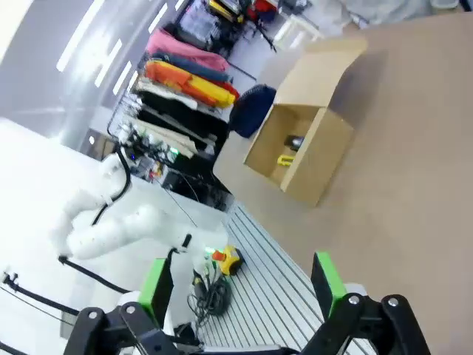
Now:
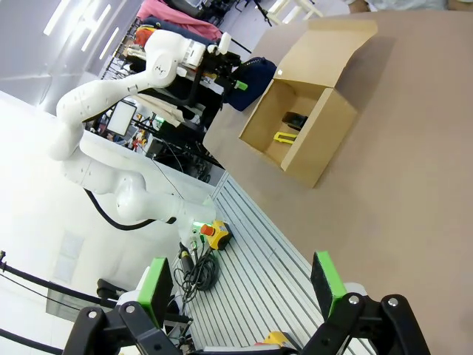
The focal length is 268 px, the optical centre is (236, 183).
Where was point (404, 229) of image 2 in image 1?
[402, 239]
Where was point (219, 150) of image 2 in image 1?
[227, 177]
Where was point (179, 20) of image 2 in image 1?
[187, 52]
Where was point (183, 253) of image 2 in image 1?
[196, 280]
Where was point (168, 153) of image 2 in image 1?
[184, 184]
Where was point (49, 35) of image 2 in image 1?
[63, 70]
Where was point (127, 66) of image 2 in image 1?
[139, 99]
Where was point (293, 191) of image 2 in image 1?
[296, 212]
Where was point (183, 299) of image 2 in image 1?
[196, 324]
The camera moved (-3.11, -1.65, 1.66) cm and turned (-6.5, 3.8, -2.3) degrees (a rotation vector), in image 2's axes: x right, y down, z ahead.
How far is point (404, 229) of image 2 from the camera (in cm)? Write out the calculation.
Same point in image 1: (402, 239)
Lens distortion: too large to triangulate
Depth by eye ≈ 33.3 cm
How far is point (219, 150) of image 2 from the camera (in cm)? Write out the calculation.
Same point in image 1: (227, 177)
Lens distortion: small
With the camera's turn undone = (227, 177) rotated by (6.5, -3.8, 2.3) degrees = (210, 146)
Disparity in x = 210 − 219 = -9 px, too small to triangulate
Depth by eye ≈ 96.6 cm
